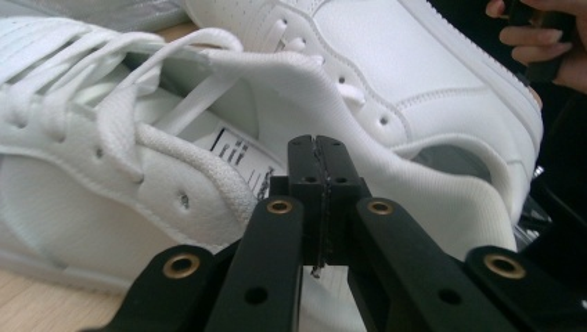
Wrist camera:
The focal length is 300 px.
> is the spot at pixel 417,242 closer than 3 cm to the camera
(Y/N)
N
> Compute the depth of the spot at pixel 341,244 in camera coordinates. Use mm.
roughly 86 mm
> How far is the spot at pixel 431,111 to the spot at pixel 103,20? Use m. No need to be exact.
roughly 0.23 m
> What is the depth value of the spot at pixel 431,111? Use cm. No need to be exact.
roughly 15 cm
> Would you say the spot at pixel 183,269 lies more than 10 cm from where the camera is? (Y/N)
N
